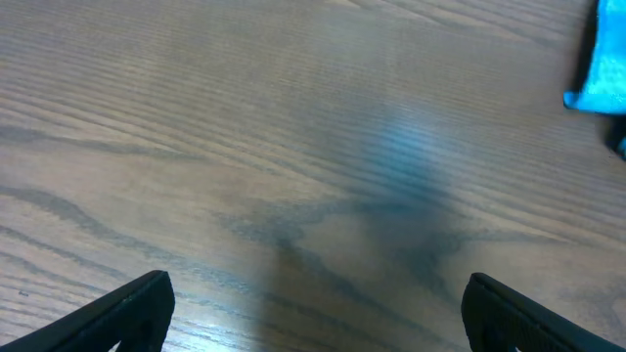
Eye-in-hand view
the blue cloth at (601, 98) alignment move from the gripper's centerline: 22.1 cm right, then 1.9 cm up
the blue cloth at (601, 98) approach depth from the fingertips: 17.5 cm
